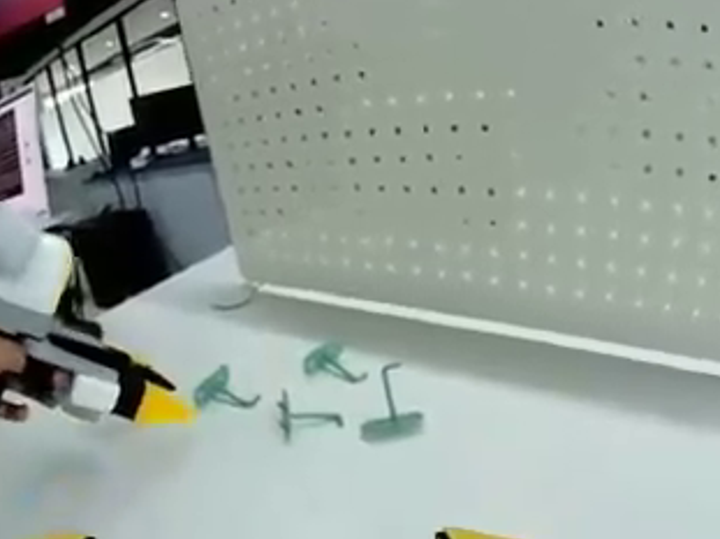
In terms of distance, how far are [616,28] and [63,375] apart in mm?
439

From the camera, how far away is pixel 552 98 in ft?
1.075

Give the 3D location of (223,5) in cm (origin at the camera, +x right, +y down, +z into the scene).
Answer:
(-12.7, -27.7, 44.1)

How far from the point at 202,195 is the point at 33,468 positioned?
2083 mm

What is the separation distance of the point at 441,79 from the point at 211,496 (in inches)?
13.70

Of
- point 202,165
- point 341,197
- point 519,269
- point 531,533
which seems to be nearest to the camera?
point 531,533

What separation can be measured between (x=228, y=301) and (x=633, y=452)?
1.516 feet

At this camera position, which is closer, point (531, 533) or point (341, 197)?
point (531, 533)

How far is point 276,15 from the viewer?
1.372ft

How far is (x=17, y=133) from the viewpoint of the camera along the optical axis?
25.74 inches

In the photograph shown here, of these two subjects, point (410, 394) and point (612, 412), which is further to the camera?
point (410, 394)

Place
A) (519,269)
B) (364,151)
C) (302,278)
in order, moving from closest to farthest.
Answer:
1. (519,269)
2. (364,151)
3. (302,278)

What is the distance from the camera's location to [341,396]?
370 mm

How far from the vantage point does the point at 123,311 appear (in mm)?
591

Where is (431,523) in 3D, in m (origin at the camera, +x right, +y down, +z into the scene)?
(0.045, 0.140, 0.246)

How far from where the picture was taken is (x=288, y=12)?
410mm

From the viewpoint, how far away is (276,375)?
0.409 m

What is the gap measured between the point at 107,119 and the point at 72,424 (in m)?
5.461

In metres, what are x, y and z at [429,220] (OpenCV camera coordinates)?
(0.062, -0.043, 0.427)

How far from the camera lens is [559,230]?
366 mm

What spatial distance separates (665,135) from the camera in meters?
0.290

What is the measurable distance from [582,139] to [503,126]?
0.063m
